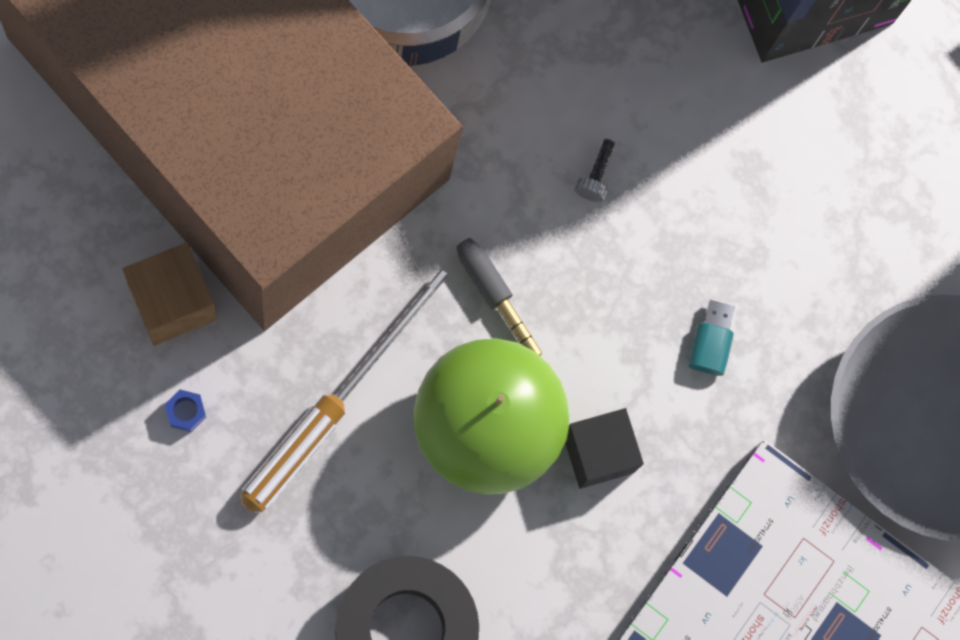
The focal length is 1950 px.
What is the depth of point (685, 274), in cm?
89.5
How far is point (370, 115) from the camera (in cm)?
81.8
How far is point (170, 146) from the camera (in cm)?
80.7
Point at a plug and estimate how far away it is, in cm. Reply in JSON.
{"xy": [713, 339], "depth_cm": 87.8}
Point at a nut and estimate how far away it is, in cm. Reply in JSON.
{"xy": [180, 398], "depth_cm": 85.3}
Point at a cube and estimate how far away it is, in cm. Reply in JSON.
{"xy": [603, 448], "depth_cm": 84.6}
